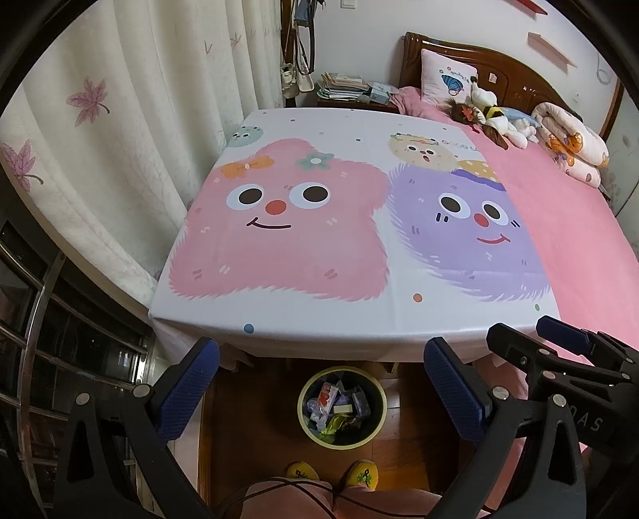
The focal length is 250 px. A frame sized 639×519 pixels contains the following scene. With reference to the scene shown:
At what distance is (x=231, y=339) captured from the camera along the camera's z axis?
299 mm

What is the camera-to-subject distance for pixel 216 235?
35.5 centimetres

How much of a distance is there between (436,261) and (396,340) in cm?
13.3

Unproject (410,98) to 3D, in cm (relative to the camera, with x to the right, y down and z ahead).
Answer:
(50.4, -94.7, 104.1)

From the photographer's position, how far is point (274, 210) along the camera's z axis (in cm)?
37.8

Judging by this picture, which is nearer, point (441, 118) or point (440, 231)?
point (440, 231)

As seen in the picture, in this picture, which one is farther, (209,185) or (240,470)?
(240,470)

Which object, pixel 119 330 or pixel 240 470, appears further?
pixel 240 470

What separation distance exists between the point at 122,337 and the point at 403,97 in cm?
161.8

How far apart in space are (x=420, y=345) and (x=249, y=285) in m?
0.234

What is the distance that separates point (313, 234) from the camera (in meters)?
0.350

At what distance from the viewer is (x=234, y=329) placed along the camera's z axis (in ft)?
0.916

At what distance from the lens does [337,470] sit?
25.75 inches

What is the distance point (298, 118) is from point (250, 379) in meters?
0.881

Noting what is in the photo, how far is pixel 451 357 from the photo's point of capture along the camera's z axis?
0.087m

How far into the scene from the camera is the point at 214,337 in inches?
12.01

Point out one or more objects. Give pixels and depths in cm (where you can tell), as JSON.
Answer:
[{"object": "round yellow-rimmed trash bin", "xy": [304, 403], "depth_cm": 62.4}, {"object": "cartoon-monster cloth", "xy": [319, 224], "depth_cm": 36.2}, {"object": "pink bed", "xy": [566, 224]}]

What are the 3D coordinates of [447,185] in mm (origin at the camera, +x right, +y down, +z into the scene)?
(254, -167, 419)
